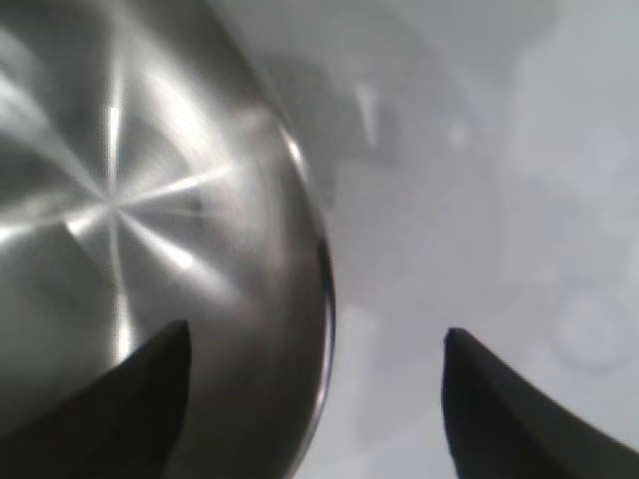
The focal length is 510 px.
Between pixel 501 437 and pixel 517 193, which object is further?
pixel 517 193

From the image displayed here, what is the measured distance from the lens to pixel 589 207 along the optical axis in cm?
22.8

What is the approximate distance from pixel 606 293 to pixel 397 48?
14.6cm

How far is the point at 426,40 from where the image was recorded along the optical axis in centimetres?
21.9

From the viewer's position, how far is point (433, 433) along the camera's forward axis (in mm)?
271

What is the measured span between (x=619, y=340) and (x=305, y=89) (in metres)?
0.19

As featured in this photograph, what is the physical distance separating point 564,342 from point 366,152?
131mm

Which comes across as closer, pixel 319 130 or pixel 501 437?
pixel 501 437

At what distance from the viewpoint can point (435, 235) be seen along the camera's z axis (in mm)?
243

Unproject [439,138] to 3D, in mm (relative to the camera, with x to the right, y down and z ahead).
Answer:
(52, -40, 230)

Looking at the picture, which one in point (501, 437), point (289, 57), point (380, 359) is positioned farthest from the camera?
point (380, 359)

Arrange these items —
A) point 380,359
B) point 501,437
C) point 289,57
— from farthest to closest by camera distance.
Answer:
point 380,359 → point 289,57 → point 501,437

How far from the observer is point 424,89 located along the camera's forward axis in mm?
225

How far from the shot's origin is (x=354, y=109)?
233 mm

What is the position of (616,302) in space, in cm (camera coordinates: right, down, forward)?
(13.5, 3.4, 23.8)

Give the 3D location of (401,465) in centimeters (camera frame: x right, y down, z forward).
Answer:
(4.3, 12.8, 27.9)

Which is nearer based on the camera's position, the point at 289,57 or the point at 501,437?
the point at 501,437

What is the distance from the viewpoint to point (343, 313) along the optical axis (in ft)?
0.86

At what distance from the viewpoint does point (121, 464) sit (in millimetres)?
82

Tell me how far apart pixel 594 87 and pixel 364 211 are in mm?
109

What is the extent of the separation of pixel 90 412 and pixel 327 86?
0.18 m

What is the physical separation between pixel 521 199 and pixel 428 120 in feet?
0.18

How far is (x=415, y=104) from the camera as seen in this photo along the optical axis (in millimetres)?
228
